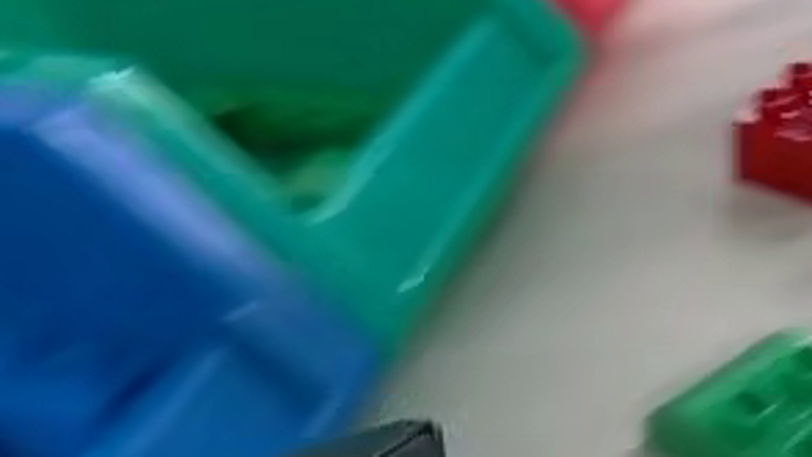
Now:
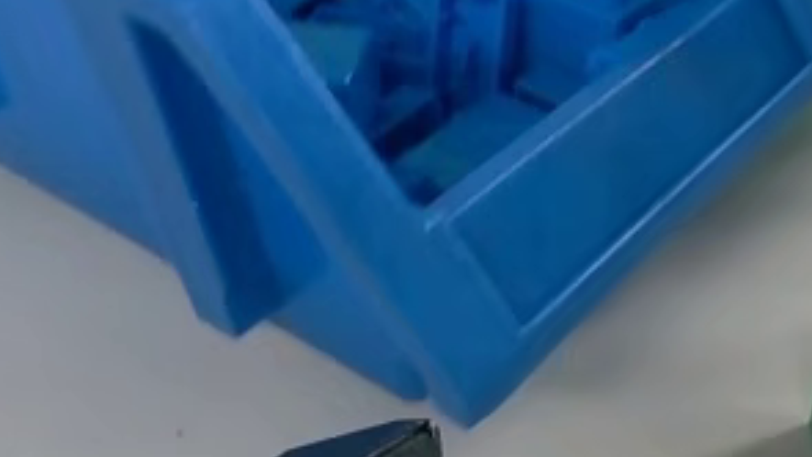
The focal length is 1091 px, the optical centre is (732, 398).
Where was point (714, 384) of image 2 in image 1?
out of view
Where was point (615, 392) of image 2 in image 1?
out of view
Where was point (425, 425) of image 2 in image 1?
on the gripper
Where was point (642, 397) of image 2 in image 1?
out of view
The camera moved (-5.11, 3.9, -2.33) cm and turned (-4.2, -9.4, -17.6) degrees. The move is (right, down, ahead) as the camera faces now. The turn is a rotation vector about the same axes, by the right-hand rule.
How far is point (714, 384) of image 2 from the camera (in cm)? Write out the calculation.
In image 1: out of view, so can't triangulate
Estimated depth ≈ 20.7 cm
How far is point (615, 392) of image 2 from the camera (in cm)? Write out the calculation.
In image 1: out of view, so can't triangulate
Estimated depth ≈ 20.4 cm
